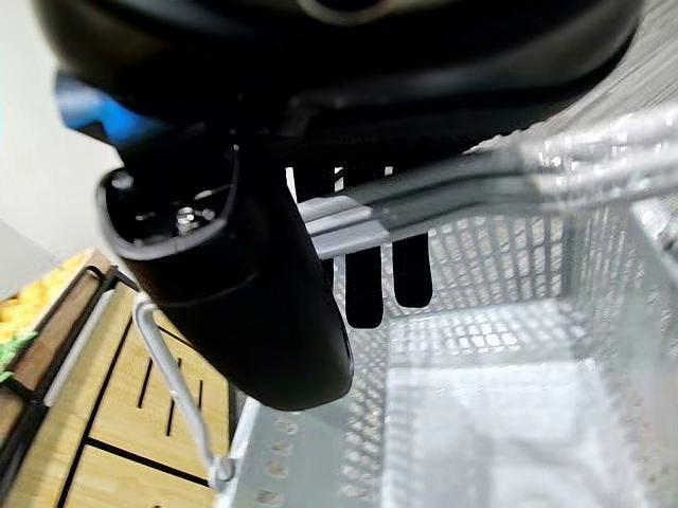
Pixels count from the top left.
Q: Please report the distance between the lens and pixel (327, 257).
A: Looks like 102 mm.
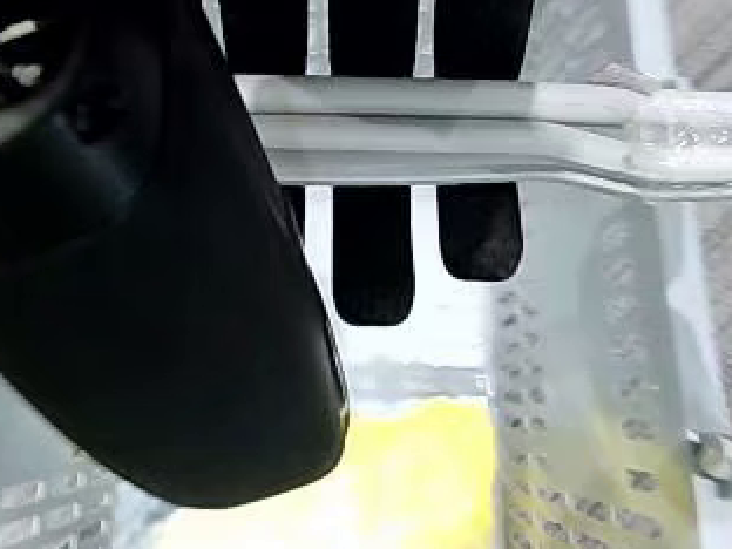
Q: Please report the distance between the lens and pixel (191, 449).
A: Looks like 83 mm.
